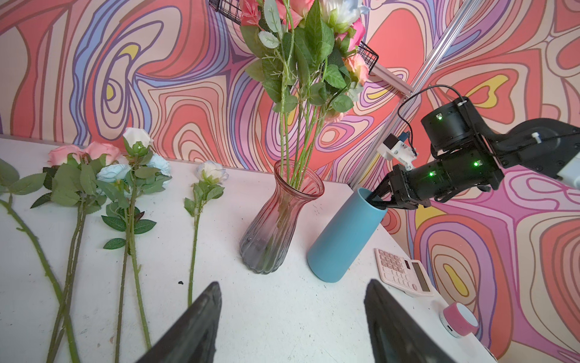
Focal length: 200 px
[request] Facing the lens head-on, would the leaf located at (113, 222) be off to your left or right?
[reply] right
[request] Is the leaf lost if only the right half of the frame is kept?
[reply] yes
